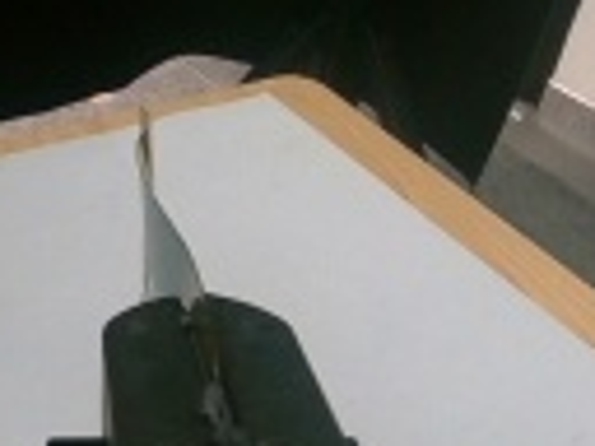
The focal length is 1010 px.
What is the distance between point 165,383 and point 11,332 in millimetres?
356

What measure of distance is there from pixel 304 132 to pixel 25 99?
0.862 m

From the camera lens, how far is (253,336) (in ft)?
0.358

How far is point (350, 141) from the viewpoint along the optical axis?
2.100 ft

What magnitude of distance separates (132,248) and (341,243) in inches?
4.23

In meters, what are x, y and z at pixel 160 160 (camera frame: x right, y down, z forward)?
(-0.077, -0.034, 0.559)

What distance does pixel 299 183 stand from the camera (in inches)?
22.24

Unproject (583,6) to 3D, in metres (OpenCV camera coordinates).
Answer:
(0.484, -0.372, 1.941)

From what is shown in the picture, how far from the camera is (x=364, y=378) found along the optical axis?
0.451 meters

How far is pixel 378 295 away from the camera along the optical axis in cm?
50.1

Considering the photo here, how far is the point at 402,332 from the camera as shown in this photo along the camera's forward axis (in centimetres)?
48.1

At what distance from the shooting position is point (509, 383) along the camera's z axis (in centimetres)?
46.8

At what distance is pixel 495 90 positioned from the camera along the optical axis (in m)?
1.489

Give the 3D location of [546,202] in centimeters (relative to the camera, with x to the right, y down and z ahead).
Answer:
(40.5, -3.0, 182.0)

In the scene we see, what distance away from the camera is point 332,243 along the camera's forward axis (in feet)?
1.727
